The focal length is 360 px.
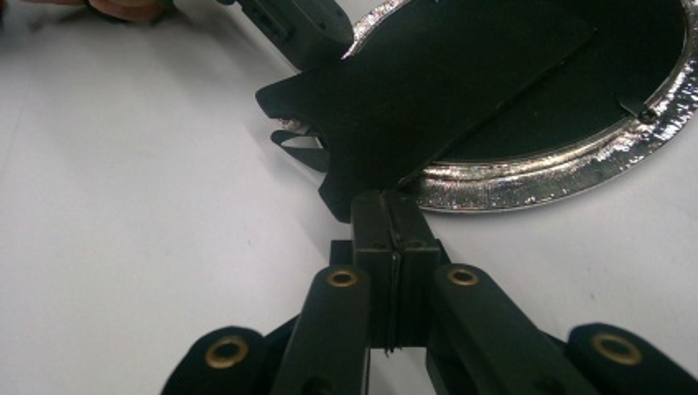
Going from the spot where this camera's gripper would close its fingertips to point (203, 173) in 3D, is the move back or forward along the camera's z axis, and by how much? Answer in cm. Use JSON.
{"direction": "forward", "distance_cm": 2.9}

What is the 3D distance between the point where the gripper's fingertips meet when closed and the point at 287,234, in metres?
0.03

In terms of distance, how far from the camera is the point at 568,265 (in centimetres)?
11.0

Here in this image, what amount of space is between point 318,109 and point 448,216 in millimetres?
53

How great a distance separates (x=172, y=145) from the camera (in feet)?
0.49

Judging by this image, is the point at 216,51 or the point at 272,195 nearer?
the point at 272,195

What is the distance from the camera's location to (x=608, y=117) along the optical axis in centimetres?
10.4

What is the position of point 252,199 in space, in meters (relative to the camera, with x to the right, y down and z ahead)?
(-0.035, 0.001, 0.133)

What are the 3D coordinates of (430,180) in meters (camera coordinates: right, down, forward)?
(0.023, -0.005, 0.102)

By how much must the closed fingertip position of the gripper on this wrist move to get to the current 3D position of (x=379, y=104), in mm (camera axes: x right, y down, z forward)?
(1, -37, 6)

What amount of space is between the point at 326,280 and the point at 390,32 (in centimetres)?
13.2

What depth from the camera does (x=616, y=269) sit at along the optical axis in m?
0.11

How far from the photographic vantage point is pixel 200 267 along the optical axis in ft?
0.40

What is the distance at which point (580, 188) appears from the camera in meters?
0.10

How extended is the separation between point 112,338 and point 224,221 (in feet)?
0.16

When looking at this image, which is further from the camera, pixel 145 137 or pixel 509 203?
pixel 145 137

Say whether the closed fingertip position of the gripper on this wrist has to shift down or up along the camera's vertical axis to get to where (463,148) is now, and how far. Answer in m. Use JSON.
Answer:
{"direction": "up", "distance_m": 0.021}

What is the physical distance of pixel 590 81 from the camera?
11.7cm

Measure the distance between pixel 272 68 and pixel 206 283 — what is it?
0.10 m

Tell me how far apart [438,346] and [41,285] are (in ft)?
0.44

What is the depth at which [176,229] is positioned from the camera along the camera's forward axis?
129 mm

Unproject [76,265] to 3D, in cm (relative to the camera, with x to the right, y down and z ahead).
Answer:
(-9.6, 2.4, 12.6)

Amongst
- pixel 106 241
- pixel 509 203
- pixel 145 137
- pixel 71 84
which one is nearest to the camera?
pixel 509 203

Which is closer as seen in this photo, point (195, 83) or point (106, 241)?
point (106, 241)

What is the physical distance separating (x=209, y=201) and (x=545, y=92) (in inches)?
4.84

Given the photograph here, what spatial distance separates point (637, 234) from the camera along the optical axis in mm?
114

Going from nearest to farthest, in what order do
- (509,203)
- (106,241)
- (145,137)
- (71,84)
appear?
(509,203) → (106,241) → (145,137) → (71,84)
